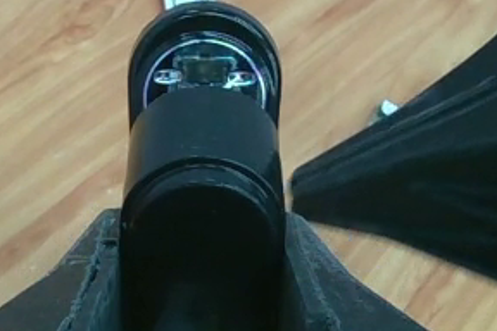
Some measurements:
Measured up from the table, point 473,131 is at 12 inches.
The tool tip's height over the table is 12 inches.
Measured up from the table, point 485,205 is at 11 inches.
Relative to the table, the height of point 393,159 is 11 inches.
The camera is 17 inches above the table.
